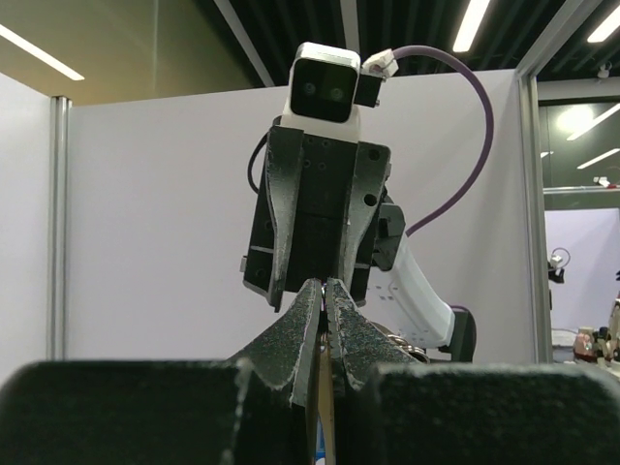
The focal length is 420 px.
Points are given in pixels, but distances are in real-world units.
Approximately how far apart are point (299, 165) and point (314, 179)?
0.068 ft

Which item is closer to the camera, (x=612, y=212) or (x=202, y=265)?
(x=202, y=265)

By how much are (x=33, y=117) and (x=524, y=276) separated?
3.486 ft

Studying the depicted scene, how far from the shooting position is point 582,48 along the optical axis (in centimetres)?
273.7

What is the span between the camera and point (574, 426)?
2.9 cm

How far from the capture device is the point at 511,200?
791mm

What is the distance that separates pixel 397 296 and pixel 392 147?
0.420m

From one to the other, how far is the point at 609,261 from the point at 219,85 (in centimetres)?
289.6

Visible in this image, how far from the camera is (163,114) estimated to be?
0.941 metres

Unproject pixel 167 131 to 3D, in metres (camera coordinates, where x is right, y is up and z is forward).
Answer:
(-0.312, 0.222, 0.939)

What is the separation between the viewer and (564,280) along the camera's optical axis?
9.155 feet

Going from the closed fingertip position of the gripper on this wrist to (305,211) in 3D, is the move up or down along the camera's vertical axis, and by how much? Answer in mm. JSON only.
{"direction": "up", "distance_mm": 34}

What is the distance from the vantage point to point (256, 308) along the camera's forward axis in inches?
34.81

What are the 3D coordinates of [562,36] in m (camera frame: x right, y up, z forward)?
(0.410, 0.319, 0.658)

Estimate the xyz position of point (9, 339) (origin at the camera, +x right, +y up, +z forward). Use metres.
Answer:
(-0.591, -0.211, 0.845)

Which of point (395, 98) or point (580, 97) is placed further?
point (580, 97)

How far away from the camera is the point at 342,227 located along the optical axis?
275 millimetres

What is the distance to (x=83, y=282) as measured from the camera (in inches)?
37.85

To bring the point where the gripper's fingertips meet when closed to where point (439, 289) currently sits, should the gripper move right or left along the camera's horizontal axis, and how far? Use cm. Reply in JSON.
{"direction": "right", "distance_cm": 24.8}

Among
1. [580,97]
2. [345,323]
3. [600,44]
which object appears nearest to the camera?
[345,323]

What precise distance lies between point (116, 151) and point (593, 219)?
3.012 meters

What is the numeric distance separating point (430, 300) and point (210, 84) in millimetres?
2551

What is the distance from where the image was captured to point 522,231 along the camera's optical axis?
787mm

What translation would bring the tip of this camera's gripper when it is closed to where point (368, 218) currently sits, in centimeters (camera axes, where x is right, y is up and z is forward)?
(3.0, 2.8, 10.5)

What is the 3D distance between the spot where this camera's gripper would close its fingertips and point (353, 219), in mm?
107

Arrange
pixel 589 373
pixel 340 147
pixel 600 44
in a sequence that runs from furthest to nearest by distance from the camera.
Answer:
pixel 600 44
pixel 340 147
pixel 589 373

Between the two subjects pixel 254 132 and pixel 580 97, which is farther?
pixel 580 97
